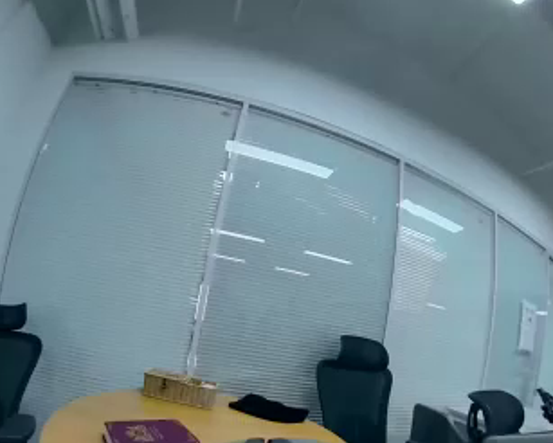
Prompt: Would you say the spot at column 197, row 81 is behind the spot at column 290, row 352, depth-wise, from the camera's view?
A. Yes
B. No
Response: A. Yes

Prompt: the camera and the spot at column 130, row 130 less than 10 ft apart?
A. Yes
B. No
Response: A. Yes

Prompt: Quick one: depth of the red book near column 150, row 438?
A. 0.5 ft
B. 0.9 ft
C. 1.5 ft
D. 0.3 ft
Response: C. 1.5 ft

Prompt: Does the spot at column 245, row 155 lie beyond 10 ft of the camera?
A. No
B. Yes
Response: A. No

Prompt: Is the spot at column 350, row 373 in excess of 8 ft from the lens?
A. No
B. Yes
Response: A. No

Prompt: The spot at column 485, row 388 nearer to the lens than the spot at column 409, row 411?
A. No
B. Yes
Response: A. No

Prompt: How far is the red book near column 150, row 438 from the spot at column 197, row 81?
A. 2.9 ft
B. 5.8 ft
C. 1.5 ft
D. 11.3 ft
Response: B. 5.8 ft

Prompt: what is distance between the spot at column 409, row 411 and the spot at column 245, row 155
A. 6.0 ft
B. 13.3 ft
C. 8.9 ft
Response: A. 6.0 ft

